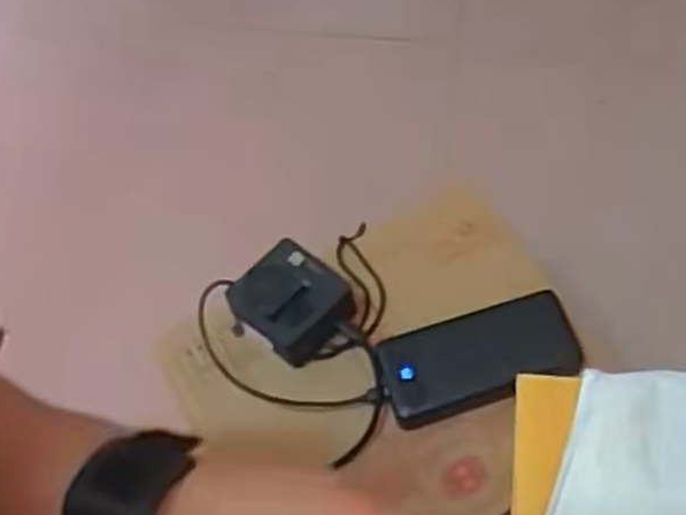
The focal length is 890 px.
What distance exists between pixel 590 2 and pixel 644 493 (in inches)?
50.72

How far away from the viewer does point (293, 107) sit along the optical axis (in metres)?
1.802

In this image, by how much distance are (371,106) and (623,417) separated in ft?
4.656

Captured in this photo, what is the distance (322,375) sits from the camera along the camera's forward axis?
0.744 meters

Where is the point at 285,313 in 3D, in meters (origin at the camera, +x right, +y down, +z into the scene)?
(-0.042, 0.044, 0.733)

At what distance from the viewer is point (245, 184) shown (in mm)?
1887

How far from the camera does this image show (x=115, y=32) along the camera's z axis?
5.588ft

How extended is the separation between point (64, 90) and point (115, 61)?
0.115m

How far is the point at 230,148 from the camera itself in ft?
6.083

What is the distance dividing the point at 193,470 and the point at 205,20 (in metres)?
1.435

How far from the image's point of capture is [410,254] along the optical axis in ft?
2.628

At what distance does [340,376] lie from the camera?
2.435 feet

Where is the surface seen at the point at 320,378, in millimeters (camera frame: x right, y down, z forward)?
(-15, 98, 743)

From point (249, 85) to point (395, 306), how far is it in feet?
3.511

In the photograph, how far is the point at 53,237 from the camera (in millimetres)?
1941

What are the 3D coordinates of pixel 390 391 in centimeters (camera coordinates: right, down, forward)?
(3.9, 10.4, 70.0)

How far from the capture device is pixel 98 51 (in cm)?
173.0

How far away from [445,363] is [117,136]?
1312 mm
